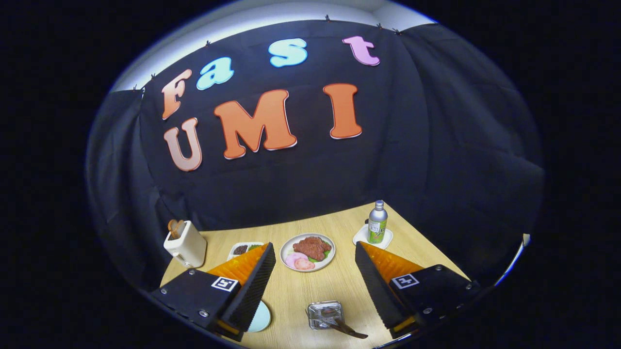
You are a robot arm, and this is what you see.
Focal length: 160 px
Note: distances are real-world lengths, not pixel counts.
Length of the straight line joining point (x=184, y=214) and point (x=351, y=172)?
Just about 112.9 cm.

i need the depth for the wooden table at (x=295, y=295)
34.3 cm.

So how far away from us is point (x=184, y=214) in this picture?
Depth: 79.2 cm.

farther from camera: point (x=282, y=296) than point (x=333, y=83)?
No.

